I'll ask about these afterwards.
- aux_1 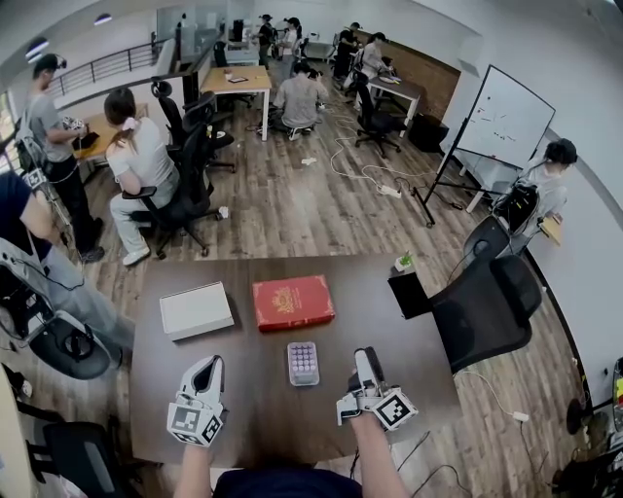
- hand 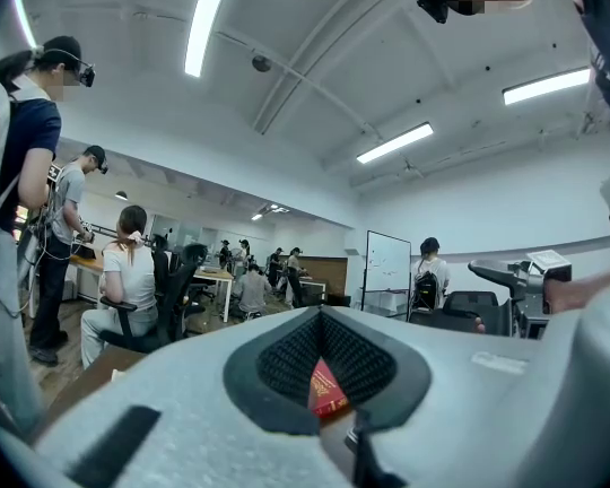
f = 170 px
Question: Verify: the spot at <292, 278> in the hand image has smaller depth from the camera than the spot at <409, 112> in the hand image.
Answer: no

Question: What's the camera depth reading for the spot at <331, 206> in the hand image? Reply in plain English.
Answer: The spot at <331, 206> in the hand image sits about 3.63 m away.

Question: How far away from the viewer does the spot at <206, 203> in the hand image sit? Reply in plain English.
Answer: It's about 4.64 m away.

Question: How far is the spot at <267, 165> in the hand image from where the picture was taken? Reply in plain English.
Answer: It's 2.86 m away.

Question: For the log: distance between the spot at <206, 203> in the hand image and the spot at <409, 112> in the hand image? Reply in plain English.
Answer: My estimate is 5.37 m.

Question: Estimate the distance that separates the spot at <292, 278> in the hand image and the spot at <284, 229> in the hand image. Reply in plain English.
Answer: 2.83 m

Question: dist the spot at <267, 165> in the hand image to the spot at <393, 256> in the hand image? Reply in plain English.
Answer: I get 2.73 m.

